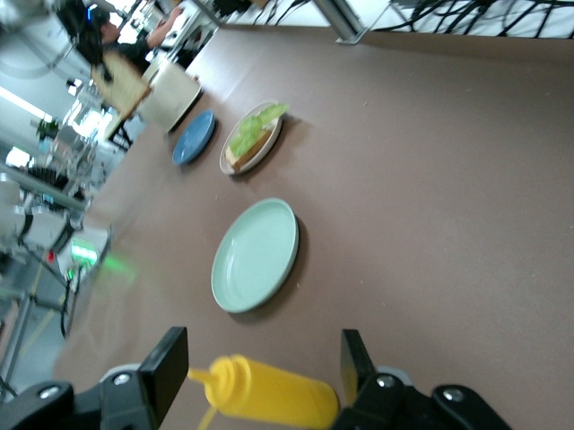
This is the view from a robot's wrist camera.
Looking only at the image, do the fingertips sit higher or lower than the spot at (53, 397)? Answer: Higher.
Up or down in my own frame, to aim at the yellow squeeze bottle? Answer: Down.
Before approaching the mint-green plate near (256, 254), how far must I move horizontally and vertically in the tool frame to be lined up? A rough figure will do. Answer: Left by 4 centimetres, down by 5 centimetres.
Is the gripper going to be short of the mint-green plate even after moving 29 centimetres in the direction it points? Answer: Yes.
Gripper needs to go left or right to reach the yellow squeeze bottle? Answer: Left.
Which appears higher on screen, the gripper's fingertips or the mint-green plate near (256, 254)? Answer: The mint-green plate near (256, 254).
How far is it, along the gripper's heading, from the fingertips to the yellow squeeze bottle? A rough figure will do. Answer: 12 centimetres.
